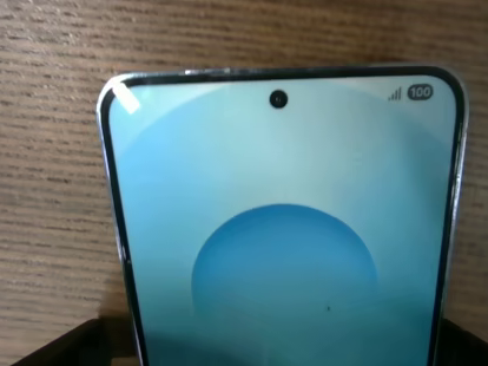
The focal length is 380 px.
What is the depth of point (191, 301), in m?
0.087
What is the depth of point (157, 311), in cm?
8.8
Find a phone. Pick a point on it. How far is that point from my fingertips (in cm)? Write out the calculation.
Where the fingertips would meet: pixel (268, 339), depth ≈ 9.5 cm
Phone: pixel (285, 169), depth ≈ 7.8 cm
Ahead = object depth - fingertip depth = 7.8 - 9.5 = -1.7 cm
Right of the fingertips ≈ 0.4 cm
Down from the fingertips ≈ -4.1 cm
Total distance = sqrt(ahead^2 + right^2 + down^2) = sqrt((-1.7)^2 + 0.4^2 + (-4.1)^2) = 4.5 cm
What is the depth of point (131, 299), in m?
0.088
